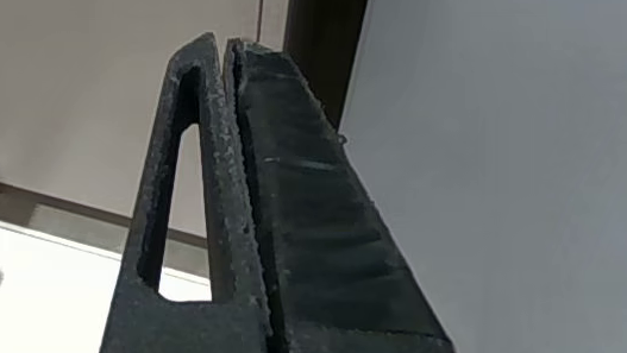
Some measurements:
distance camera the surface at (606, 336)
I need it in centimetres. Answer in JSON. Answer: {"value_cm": 60.4}
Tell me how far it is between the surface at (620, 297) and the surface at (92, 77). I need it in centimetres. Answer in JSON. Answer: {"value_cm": 42.1}
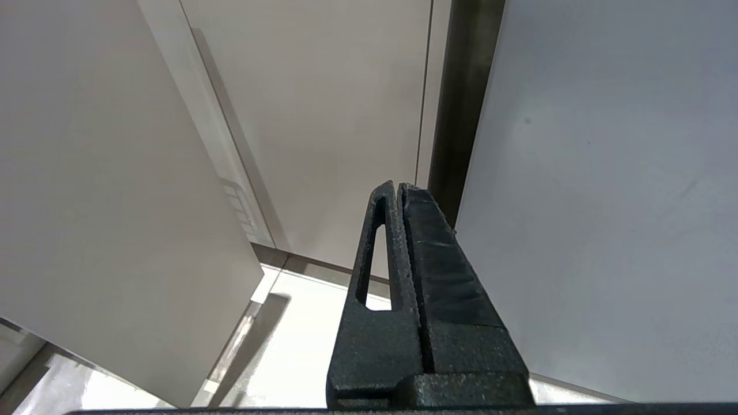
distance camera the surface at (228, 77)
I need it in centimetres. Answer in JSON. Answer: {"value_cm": 51.5}
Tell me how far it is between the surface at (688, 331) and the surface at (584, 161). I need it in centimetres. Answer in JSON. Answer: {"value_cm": 31.3}
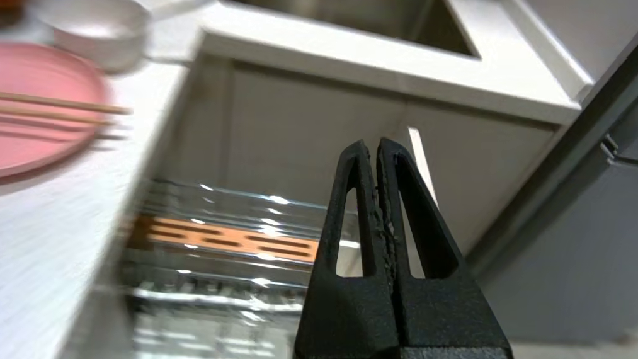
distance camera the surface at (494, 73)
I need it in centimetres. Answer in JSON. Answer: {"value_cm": 71.8}
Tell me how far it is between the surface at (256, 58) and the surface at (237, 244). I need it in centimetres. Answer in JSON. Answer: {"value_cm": 30.6}
